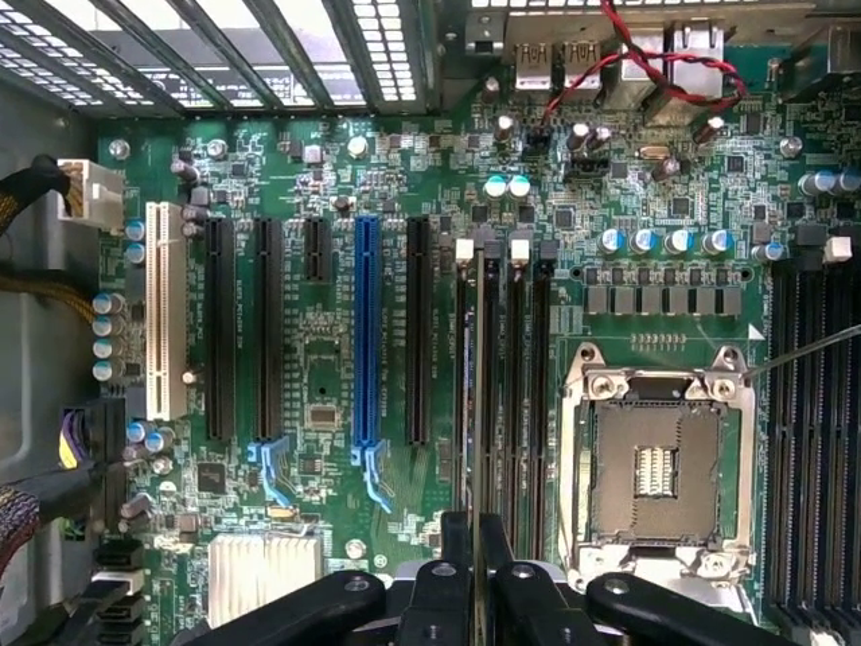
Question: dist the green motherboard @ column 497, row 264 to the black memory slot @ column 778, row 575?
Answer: 16.8 cm

